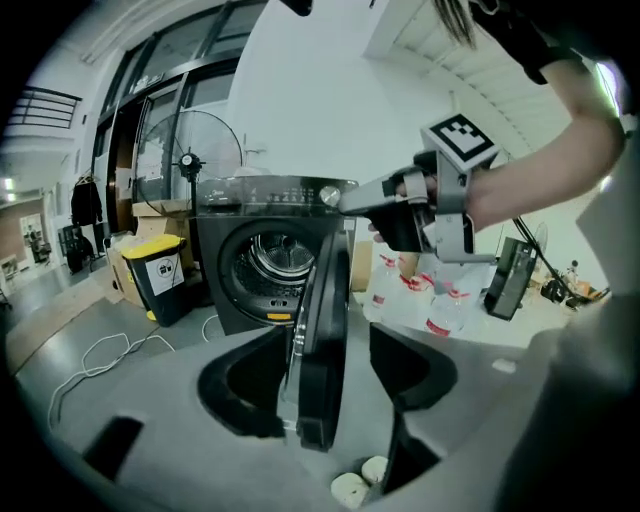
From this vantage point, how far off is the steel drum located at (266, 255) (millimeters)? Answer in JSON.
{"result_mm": 1002}
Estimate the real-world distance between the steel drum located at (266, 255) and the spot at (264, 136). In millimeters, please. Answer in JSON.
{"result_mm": 972}
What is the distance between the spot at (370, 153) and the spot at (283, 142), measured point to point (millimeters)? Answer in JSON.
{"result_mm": 732}
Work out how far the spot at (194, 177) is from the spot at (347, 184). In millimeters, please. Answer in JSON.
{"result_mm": 1125}
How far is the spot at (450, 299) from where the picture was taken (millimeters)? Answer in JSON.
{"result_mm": 859}
